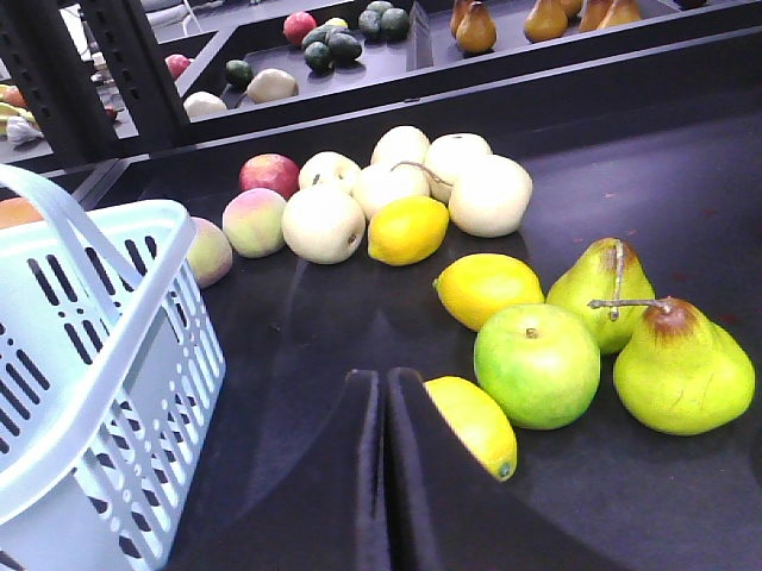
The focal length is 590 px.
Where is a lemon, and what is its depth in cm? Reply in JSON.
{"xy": [476, 427], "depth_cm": 34.9}
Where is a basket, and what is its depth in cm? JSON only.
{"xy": [131, 321], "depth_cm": 32.6}
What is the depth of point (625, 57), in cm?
74.8
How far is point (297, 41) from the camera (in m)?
1.440
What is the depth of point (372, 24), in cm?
135.9
